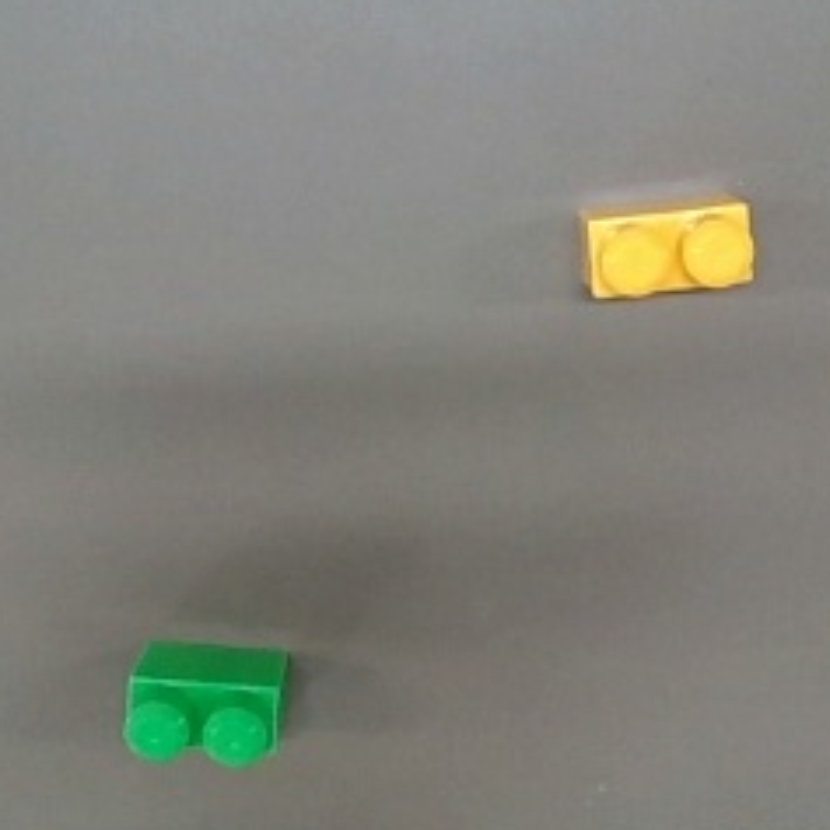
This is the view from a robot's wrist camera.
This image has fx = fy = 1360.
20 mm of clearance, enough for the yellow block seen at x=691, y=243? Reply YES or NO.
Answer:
NO.
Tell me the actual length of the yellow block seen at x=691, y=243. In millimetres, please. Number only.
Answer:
64
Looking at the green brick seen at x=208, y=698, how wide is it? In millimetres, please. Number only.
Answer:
64
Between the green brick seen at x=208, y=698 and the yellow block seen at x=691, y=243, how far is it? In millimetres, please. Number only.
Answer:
273
